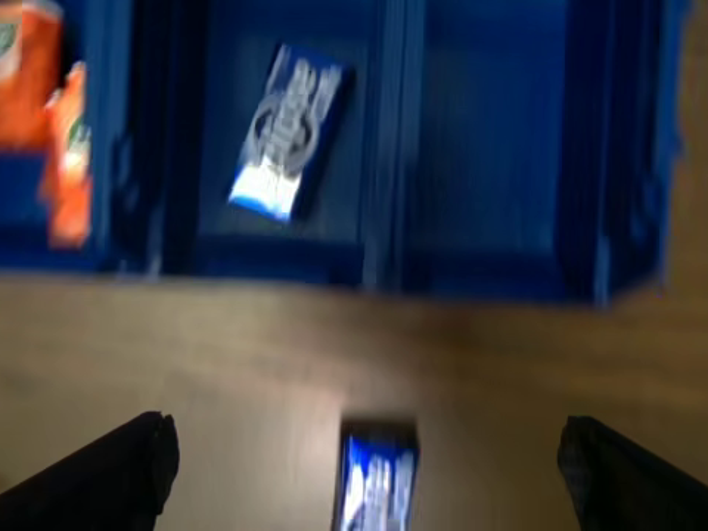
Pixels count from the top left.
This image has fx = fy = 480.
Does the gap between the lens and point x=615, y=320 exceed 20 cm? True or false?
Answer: True
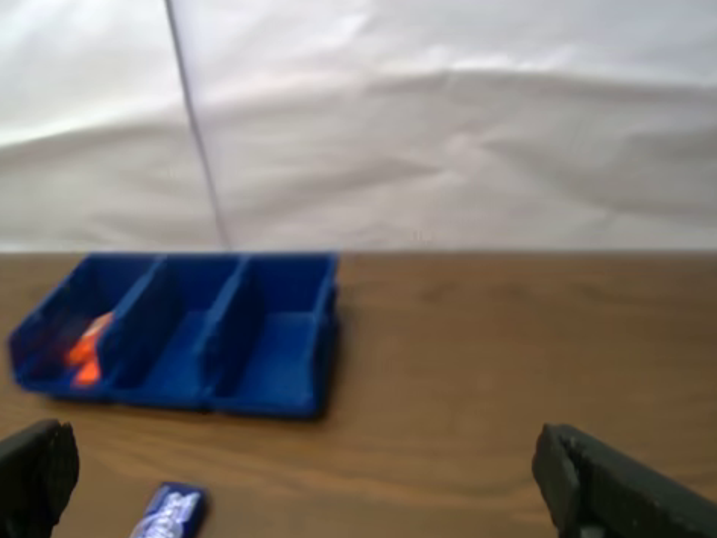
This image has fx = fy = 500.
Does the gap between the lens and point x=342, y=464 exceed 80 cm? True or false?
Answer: False
